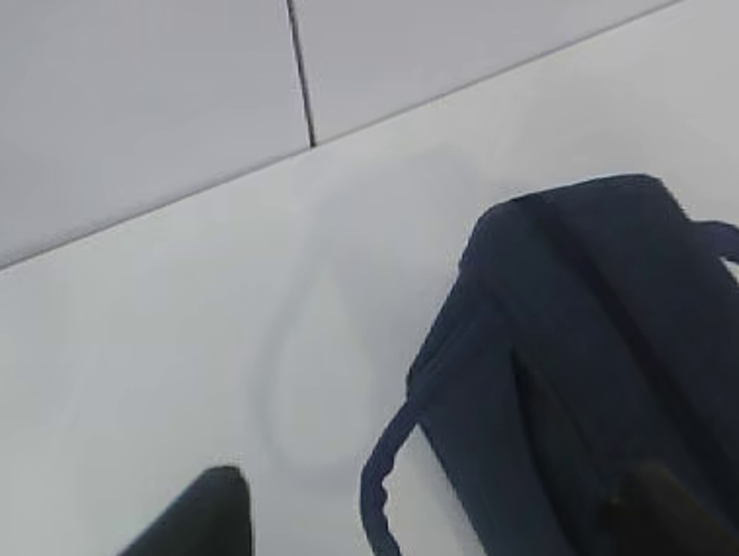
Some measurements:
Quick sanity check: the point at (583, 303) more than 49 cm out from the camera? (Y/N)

N

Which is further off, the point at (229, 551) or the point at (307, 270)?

The point at (307, 270)

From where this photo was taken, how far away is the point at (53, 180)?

55.2 cm

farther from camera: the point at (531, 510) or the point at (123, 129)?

The point at (123, 129)

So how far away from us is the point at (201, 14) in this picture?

48.9 cm

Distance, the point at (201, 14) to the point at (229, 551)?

42.2 cm

